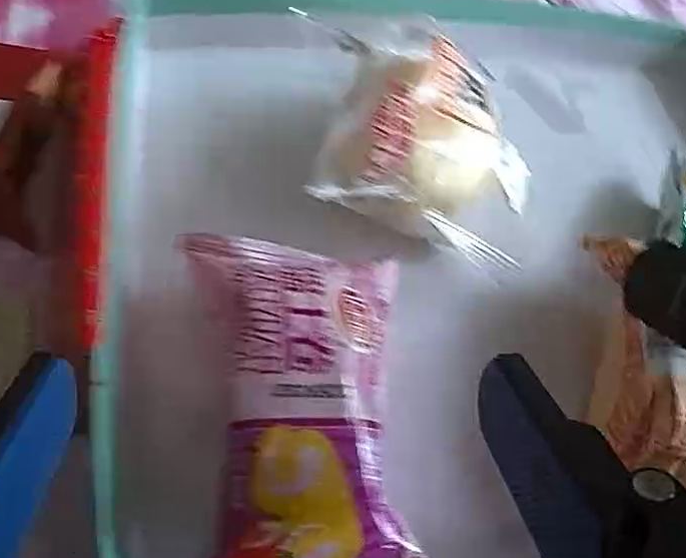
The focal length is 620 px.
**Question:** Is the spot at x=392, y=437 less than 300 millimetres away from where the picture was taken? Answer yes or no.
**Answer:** yes

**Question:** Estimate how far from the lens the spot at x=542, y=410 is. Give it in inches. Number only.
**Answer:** 3.8

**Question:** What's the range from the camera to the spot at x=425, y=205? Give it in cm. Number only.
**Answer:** 18.4

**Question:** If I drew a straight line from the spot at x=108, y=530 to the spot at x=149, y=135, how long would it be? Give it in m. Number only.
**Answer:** 0.141

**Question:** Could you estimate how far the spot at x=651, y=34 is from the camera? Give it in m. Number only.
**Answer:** 0.272

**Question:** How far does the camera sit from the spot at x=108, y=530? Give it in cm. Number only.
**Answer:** 13.4

